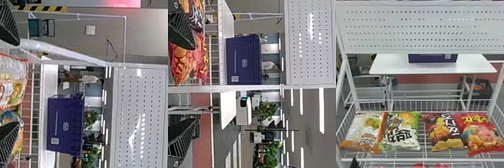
What depth does the camera see point <45, 144> at, in meters?
Answer: 1.35 m
What depth does the camera see point <156, 114> at, in meters?
Answer: 0.52 m
What depth does the camera see point <46, 8> at, in meters?
Answer: 2.18 m
What depth does the camera see point <160, 124> at, in meters?
Answer: 0.53 m
What depth does the camera see point <68, 110> at, in meters?
Answer: 1.36 m
What depth does the camera see point <129, 26> at, in meters?
Answer: 2.17 m
what depth is point <46, 67> at
(Unit: meters)
Answer: 1.32 m
